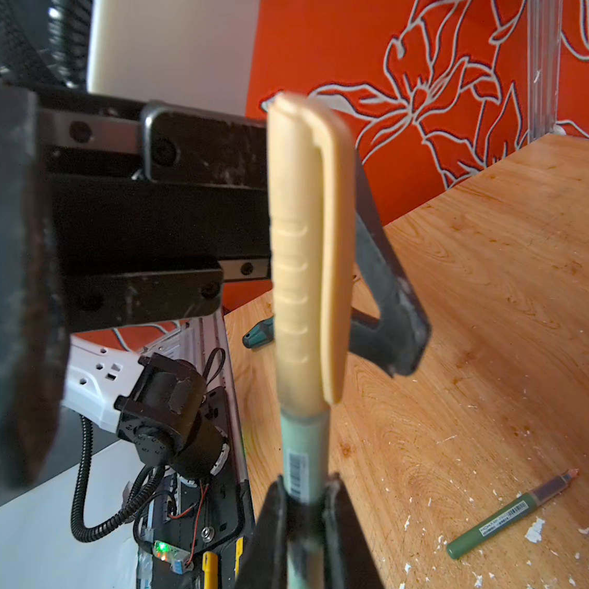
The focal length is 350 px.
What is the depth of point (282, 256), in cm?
7.0
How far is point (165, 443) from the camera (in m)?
0.35
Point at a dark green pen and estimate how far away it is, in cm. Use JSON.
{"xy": [527, 504], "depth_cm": 28.6}
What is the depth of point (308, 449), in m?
0.08
